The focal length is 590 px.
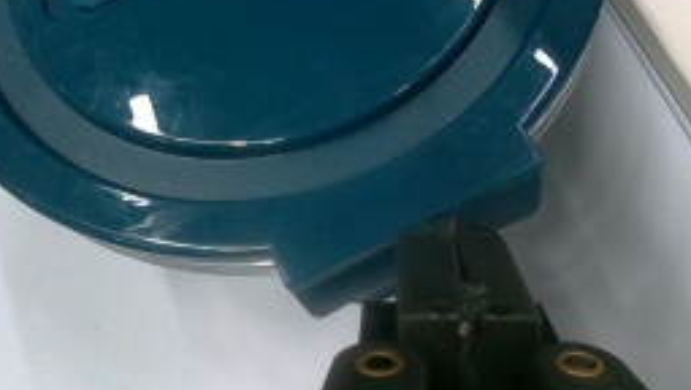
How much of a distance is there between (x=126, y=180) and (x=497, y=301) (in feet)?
0.22

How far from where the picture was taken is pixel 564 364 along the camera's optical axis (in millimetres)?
69

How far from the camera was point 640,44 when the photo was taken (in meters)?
0.18

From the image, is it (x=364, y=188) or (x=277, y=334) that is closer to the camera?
(x=364, y=188)

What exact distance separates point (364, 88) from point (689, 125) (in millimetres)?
114

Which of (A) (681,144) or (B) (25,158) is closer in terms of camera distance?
(B) (25,158)

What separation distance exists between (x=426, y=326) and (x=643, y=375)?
0.10 meters

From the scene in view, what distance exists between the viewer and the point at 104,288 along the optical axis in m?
0.18

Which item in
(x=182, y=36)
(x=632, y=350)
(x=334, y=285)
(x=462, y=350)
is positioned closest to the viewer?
(x=462, y=350)

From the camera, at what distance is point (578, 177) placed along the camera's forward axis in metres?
0.17

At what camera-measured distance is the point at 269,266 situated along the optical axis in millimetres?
98

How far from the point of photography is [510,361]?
0.241ft

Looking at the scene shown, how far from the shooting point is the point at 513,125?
0.10 meters

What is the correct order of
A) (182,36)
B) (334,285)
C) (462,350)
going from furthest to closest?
(182,36), (334,285), (462,350)

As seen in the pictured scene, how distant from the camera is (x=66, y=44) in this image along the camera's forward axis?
0.405 ft

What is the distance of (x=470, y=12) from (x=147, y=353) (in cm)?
12.6

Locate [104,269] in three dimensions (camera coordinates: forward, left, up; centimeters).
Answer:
(17.9, 7.2, -2.3)

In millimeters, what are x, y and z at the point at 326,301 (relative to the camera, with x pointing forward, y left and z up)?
(98, 3, -18)

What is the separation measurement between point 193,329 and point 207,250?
3.18 inches

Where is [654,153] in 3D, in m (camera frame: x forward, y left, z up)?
(0.168, -0.091, 0.012)

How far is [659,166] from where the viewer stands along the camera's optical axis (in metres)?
0.17

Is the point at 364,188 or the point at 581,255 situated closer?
the point at 364,188

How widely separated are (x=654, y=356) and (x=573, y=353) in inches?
3.83
